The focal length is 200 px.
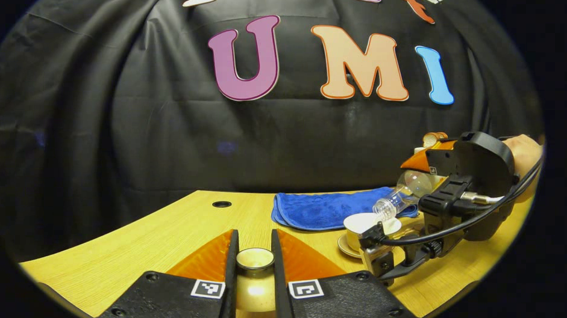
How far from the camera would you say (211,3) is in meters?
0.520

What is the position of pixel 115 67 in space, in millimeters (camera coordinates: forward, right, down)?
(364, -516, -325)

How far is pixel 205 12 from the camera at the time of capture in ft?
1.721

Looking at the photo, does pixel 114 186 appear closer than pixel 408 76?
Yes

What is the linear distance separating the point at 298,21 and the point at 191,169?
2.385 feet

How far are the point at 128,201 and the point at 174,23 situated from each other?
0.814 m

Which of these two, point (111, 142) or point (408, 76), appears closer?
point (111, 142)

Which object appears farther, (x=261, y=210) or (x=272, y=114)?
(x=272, y=114)

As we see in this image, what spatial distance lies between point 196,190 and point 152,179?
0.164m

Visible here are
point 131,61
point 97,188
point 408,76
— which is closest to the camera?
point 97,188

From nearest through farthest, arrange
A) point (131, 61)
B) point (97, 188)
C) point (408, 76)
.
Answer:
point (97, 188), point (131, 61), point (408, 76)

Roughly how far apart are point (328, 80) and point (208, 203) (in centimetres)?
54.4

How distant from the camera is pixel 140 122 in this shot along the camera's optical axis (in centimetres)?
47.0

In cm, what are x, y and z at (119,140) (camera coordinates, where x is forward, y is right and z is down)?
(42.4, -49.0, -5.4)

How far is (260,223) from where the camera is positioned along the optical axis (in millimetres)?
375

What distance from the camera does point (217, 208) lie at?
46.1cm

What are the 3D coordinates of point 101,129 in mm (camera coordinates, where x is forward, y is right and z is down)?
(367, -523, -89)

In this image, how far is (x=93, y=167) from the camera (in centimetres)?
35.0

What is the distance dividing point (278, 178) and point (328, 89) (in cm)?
35.7

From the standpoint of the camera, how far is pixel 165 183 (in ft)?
1.835

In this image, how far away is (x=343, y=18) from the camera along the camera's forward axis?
0.523m

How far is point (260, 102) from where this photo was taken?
579 millimetres

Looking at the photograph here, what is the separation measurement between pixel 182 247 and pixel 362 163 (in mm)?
568
